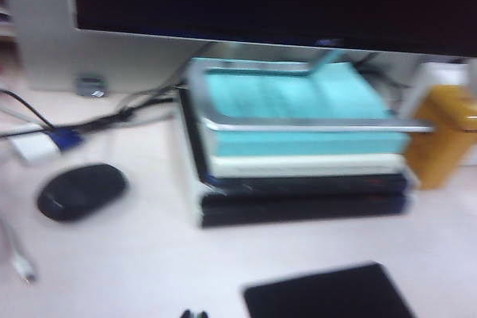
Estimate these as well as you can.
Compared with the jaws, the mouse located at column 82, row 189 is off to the left.
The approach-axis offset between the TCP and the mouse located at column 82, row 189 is 26.8 centimetres.
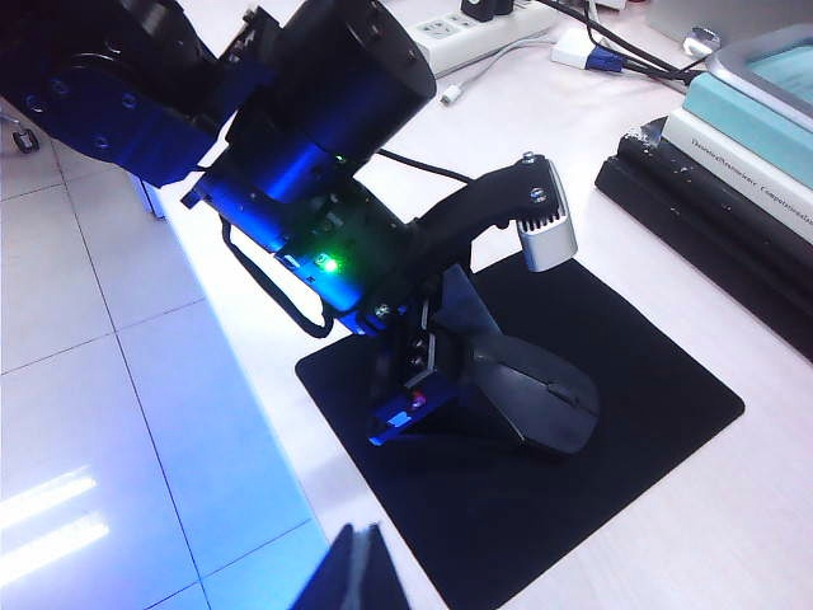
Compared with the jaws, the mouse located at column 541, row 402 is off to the right.
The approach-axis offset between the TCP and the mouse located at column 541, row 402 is 18.6 centimetres.
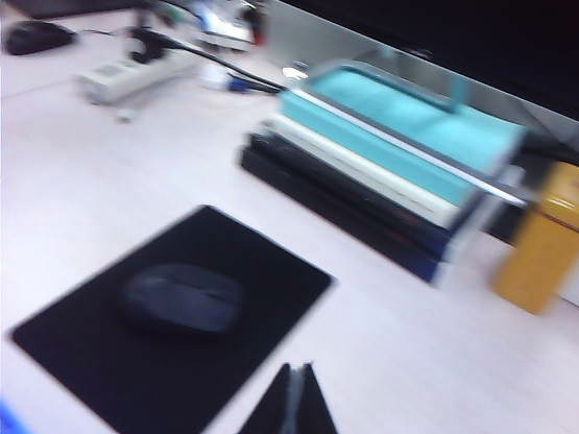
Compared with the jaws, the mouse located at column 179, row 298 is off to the left.
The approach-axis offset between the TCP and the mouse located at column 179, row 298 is 22.1 centimetres.
